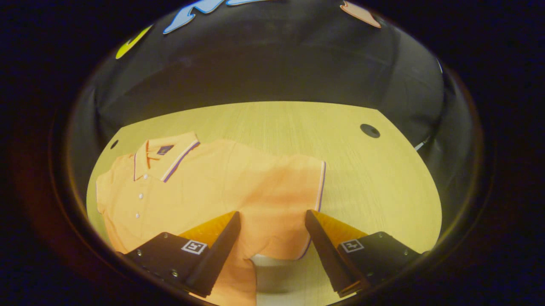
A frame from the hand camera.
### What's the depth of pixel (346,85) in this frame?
approx. 13.9in

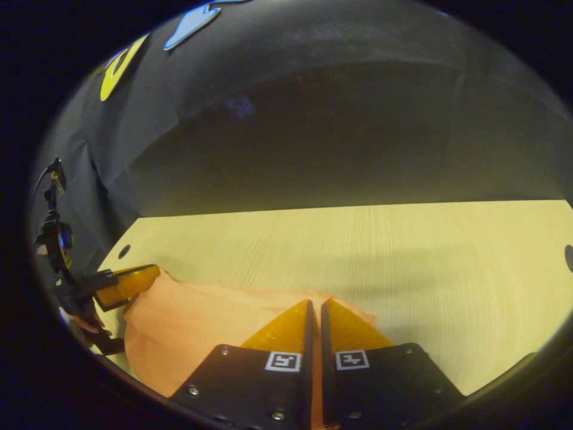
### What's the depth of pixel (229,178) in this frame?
approx. 10.4in

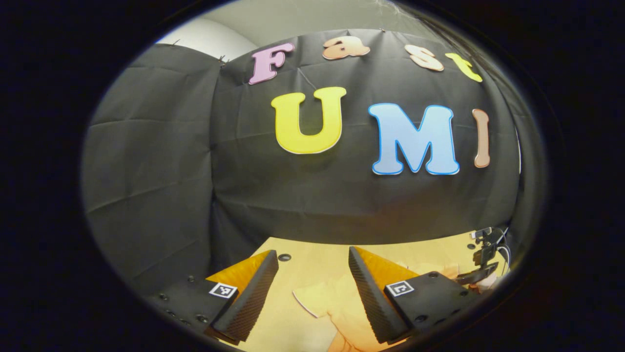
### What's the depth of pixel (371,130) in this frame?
approx. 16.3in

